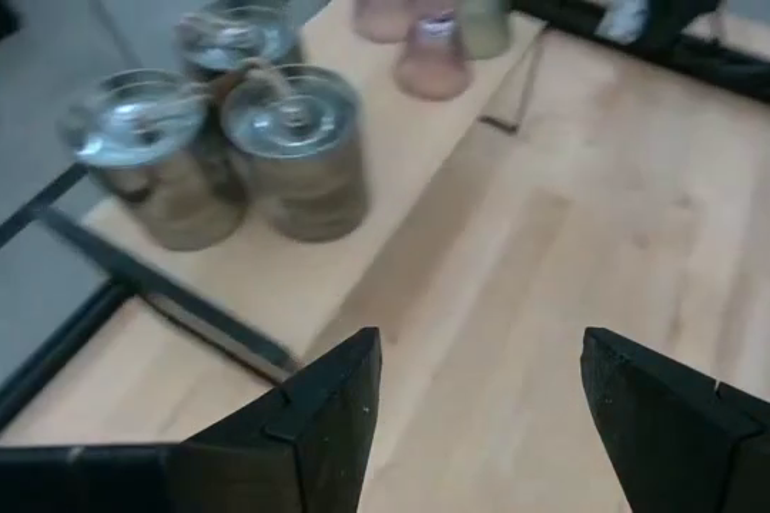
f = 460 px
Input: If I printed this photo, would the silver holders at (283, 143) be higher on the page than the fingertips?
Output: yes
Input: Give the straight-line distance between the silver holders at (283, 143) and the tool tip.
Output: 196 mm
